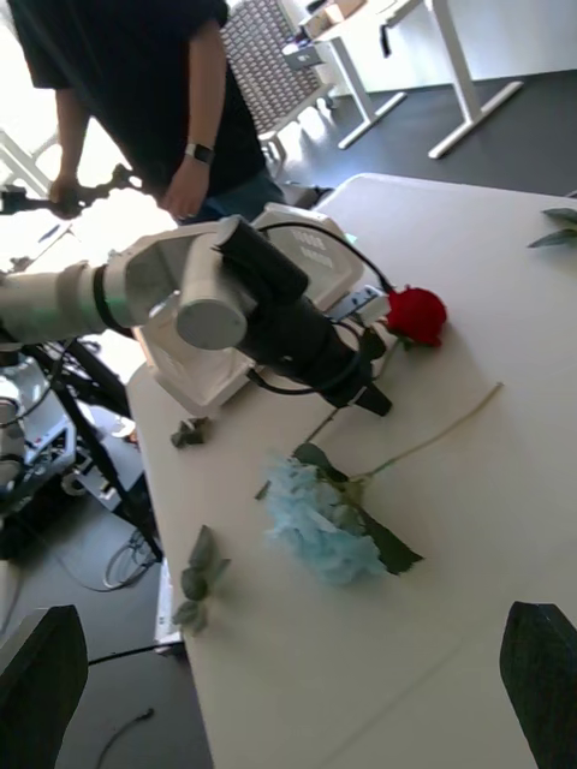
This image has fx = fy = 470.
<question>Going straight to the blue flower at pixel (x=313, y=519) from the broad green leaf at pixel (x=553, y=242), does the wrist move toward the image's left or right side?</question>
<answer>Left.</answer>
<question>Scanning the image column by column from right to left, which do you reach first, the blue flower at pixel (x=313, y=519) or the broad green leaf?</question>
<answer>The broad green leaf.</answer>
